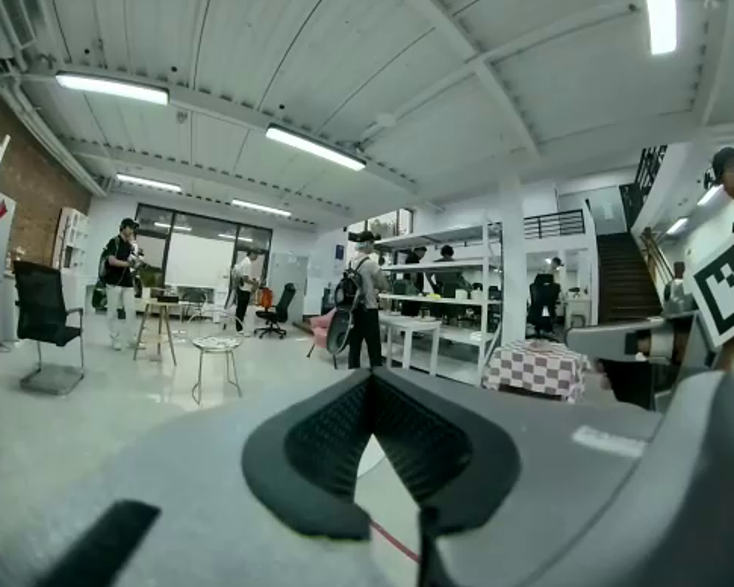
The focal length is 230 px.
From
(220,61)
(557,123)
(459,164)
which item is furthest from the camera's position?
(459,164)

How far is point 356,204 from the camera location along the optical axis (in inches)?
254.14

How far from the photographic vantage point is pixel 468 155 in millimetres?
3590

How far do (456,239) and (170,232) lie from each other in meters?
7.662

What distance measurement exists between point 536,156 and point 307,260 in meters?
6.963

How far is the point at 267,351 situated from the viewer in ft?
14.842

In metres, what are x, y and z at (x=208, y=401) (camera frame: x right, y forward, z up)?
(-1.864, 2.346, -1.355)

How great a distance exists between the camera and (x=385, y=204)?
19.297 feet

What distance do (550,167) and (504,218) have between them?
126.2 cm

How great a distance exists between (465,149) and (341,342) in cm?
394.9

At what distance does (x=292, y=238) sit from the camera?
7407mm

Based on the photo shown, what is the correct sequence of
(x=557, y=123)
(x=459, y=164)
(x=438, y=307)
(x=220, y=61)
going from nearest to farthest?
1. (x=220, y=61)
2. (x=557, y=123)
3. (x=459, y=164)
4. (x=438, y=307)

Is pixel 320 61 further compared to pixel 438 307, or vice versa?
pixel 438 307

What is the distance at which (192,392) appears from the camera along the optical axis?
2418 mm

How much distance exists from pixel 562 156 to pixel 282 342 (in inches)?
270.72

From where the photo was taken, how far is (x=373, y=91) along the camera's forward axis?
2281 mm

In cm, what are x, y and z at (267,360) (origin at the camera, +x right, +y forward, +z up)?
(-183.1, 404.4, -128.8)

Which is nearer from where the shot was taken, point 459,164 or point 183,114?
point 183,114

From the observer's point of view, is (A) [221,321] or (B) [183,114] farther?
(A) [221,321]

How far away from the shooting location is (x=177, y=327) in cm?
504.0

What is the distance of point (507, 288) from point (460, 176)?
8.130ft

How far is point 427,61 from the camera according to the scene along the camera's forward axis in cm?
173.7

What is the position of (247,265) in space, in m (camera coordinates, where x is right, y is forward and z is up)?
(-3.136, 5.545, 0.666)
